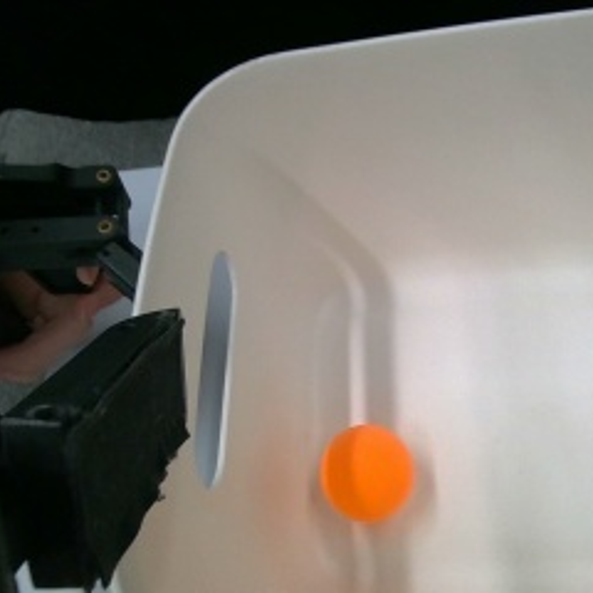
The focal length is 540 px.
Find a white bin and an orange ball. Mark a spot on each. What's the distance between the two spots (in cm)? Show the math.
White bin: at (465, 189), depth ≈ 24.1 cm
Orange ball: at (366, 460), depth ≈ 23.1 cm
Gap in the image plane ≈ 12.7 cm
Depth gap = 24.1 - 23.1 = 1.0 cm
Straight-line distance = √(gap in the image plane² + depth gap²) = √(12.7² + 1.0²) = 12.7 cm
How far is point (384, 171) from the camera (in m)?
0.227
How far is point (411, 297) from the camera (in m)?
0.290
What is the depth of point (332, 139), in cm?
20.8
